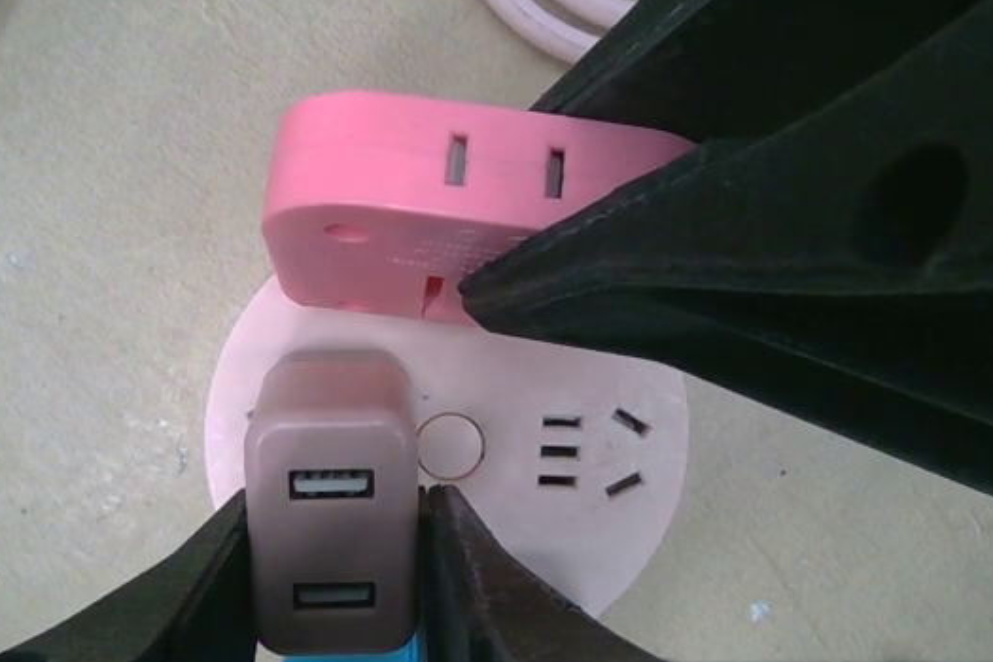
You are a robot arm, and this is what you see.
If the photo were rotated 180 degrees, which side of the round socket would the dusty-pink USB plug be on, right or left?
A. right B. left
A.
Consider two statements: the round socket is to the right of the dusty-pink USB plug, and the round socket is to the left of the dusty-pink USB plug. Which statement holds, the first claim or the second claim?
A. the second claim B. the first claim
B.
